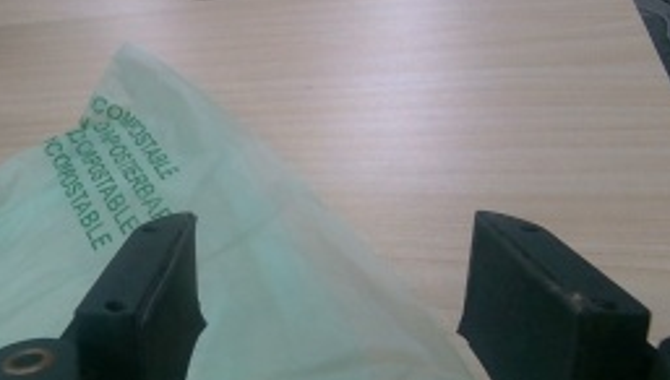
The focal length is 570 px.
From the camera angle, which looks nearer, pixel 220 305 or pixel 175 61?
pixel 220 305

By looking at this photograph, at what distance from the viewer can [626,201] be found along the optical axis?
20.4cm

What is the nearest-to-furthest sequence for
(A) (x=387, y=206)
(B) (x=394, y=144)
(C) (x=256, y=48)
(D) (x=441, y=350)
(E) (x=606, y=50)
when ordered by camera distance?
(D) (x=441, y=350) < (A) (x=387, y=206) < (B) (x=394, y=144) < (E) (x=606, y=50) < (C) (x=256, y=48)

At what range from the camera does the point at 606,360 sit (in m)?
0.07

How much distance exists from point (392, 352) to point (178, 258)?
3.95 inches

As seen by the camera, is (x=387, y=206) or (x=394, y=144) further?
(x=394, y=144)

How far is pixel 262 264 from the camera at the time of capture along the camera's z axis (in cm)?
20.2

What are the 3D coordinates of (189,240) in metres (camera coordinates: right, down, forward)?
(-0.024, 0.009, 0.093)

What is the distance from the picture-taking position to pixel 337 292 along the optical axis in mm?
188

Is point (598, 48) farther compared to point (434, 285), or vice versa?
point (598, 48)

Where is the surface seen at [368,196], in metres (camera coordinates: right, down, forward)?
(0.013, 0.003, 0.223)

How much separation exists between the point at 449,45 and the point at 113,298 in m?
0.26

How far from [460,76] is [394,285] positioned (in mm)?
128

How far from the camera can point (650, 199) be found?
20.4cm

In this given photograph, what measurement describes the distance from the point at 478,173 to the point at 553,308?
0.494ft

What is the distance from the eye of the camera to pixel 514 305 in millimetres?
88

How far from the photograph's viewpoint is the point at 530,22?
0.30 metres

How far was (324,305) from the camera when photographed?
0.607 feet

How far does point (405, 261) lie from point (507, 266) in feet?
0.35

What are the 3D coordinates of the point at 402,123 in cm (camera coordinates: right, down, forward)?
(2.9, -2.9, 25.5)

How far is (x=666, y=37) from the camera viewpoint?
4.651ft

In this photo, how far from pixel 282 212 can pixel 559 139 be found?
0.11 meters

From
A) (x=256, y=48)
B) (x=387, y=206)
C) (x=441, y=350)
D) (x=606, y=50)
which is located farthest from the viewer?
(x=256, y=48)
